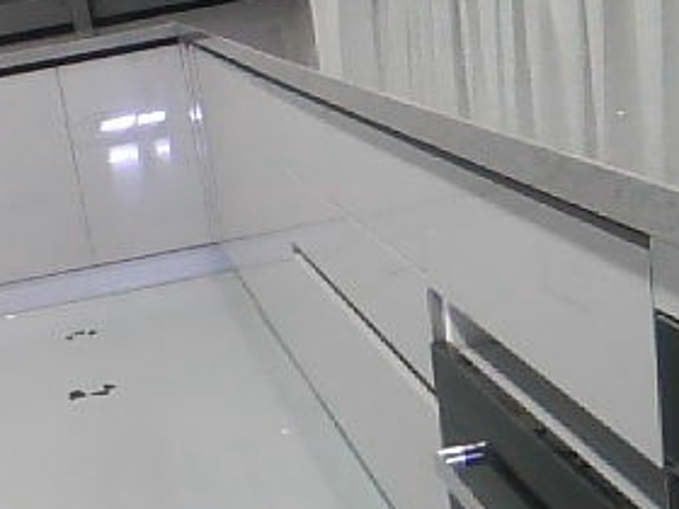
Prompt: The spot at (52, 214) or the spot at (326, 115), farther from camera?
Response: the spot at (52, 214)

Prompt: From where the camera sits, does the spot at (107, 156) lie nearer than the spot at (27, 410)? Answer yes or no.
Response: no

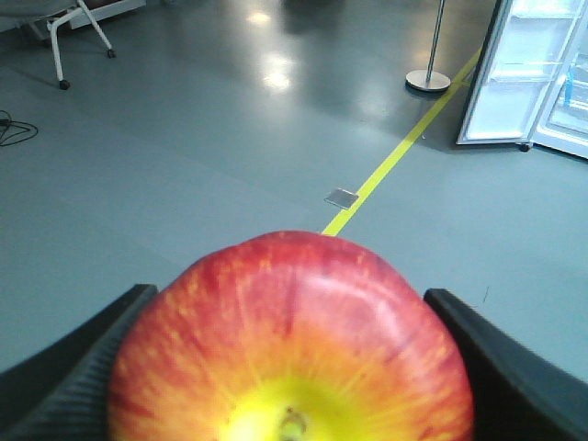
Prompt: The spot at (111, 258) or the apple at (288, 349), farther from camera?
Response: the spot at (111, 258)

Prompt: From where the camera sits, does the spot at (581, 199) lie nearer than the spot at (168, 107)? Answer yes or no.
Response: yes

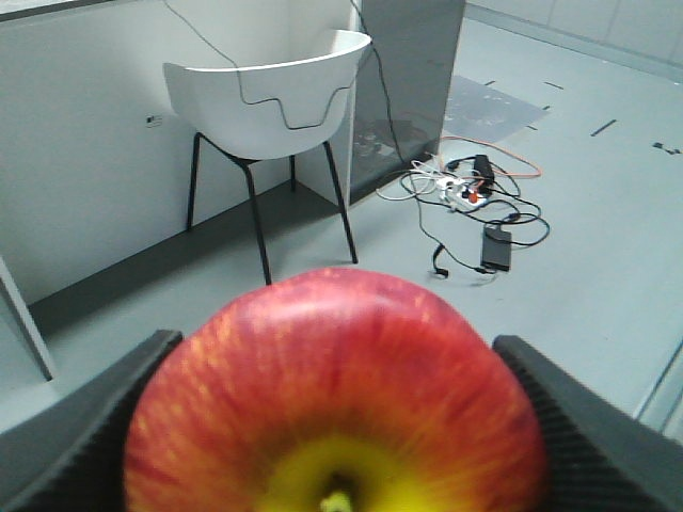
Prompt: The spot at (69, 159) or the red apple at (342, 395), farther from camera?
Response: the spot at (69, 159)

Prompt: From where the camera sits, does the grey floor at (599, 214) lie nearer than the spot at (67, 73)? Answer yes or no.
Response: no

